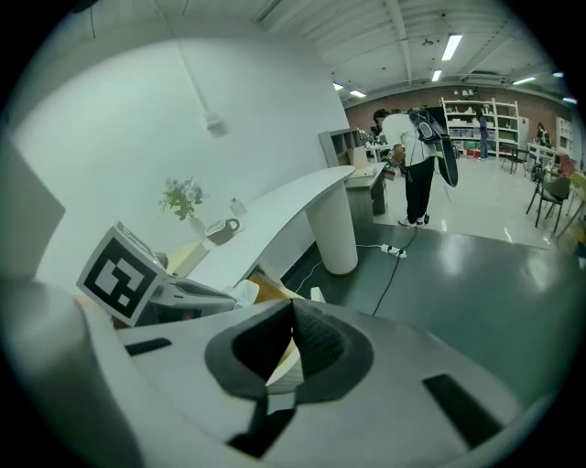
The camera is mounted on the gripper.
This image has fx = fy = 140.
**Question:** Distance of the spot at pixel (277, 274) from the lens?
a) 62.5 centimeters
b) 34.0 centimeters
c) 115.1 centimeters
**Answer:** c

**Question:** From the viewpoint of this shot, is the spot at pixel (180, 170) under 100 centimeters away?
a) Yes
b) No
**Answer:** a

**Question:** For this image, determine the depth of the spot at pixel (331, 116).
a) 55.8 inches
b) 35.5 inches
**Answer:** a

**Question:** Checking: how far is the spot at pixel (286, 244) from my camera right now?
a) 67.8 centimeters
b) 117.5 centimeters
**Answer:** b

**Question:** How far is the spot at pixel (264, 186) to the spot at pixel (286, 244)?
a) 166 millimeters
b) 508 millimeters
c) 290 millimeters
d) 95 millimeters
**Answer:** b

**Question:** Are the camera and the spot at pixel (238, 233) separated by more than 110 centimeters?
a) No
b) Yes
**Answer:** a

